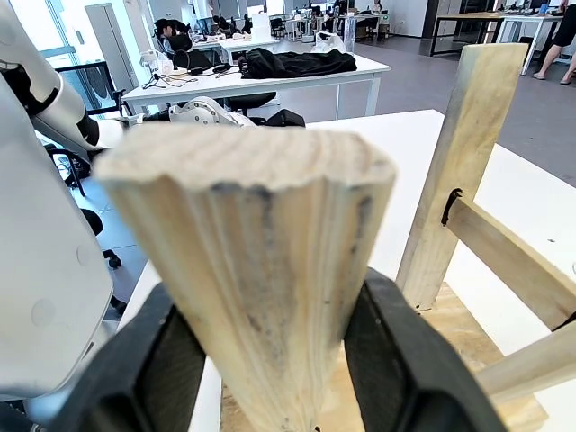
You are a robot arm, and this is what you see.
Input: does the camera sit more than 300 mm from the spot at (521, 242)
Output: no
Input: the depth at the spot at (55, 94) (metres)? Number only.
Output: 0.356
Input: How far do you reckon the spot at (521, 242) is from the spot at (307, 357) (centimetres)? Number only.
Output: 14.9
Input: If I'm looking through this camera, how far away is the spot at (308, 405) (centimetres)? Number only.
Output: 9.5
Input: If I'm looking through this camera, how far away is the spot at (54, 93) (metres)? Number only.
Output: 0.354
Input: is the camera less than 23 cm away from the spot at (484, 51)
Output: yes
